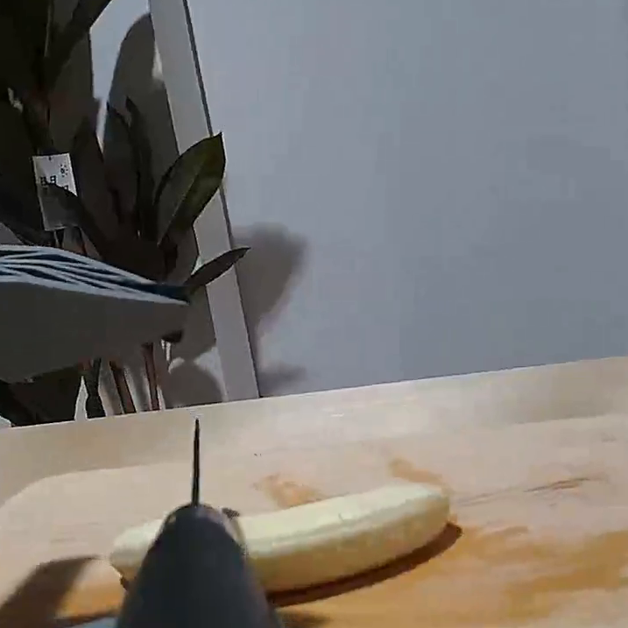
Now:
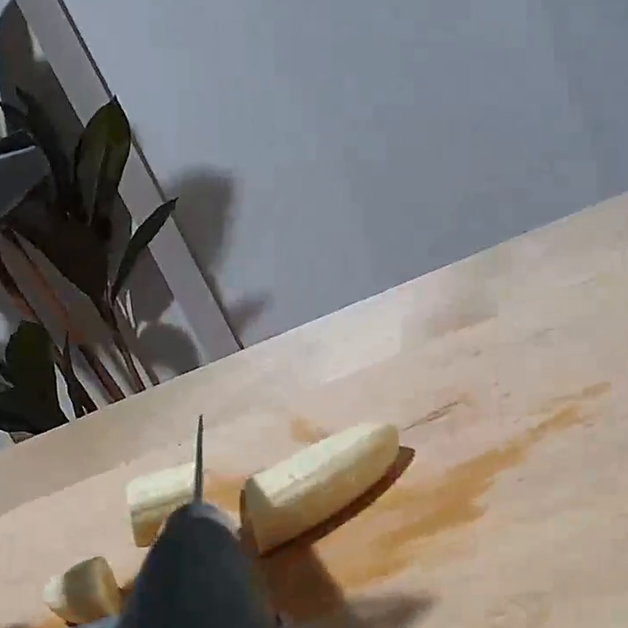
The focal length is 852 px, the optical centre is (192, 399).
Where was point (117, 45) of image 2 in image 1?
[231, 88]
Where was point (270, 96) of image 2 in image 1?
[363, 179]
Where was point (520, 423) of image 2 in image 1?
out of view
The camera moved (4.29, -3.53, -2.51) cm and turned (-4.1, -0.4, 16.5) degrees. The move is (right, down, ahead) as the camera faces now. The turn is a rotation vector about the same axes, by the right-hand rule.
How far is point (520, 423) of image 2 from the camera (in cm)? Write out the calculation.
Same point in image 1: out of view, so can't triangulate
Depth ≈ 28.4 cm
